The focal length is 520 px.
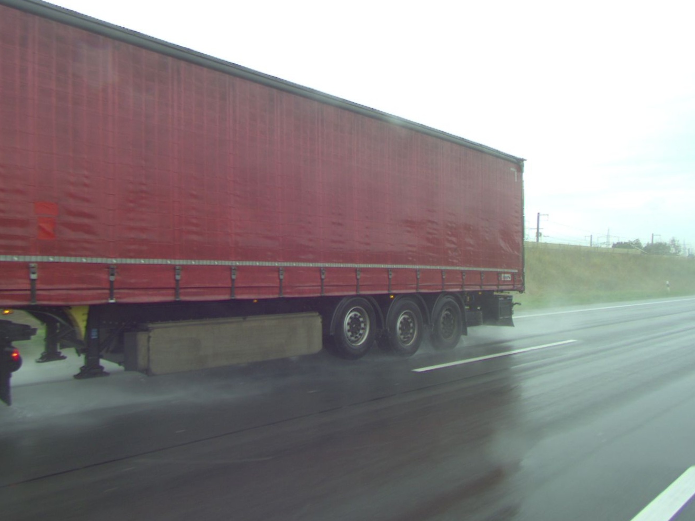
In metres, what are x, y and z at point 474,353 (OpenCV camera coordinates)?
(2.14, 1.53, 9.18)

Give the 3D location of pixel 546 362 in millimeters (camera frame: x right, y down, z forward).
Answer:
(3121, 1562, 8691)

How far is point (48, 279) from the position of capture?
4821 millimetres

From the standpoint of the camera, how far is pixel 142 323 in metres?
5.82

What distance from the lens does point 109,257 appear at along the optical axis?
5247mm

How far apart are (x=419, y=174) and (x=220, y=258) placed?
4.47 metres

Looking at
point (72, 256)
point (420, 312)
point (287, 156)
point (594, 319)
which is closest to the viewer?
point (72, 256)

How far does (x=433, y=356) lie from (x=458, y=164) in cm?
366

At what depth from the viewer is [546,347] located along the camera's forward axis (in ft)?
34.1

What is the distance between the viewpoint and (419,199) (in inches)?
370

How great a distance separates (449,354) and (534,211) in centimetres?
517

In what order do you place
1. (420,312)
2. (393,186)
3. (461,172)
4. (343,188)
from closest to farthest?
(343,188) < (393,186) < (420,312) < (461,172)

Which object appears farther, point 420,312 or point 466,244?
point 466,244

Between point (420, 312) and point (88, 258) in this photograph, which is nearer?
point (88, 258)

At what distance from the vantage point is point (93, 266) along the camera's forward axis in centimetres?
515

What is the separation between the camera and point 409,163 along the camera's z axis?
364 inches

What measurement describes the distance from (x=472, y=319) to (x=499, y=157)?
349cm

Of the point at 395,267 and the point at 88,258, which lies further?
the point at 395,267

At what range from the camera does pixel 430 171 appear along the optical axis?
9.71 meters

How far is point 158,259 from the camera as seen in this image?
5.65m

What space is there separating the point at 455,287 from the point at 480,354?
1.39 meters

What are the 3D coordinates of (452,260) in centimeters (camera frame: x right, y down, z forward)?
(193, 0, 1007)

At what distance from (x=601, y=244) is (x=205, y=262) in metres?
62.8
